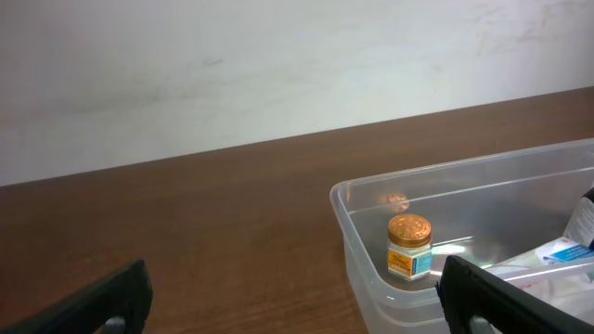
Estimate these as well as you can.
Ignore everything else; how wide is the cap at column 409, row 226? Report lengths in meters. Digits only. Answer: 0.038
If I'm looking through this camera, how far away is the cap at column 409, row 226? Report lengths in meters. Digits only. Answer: 0.282
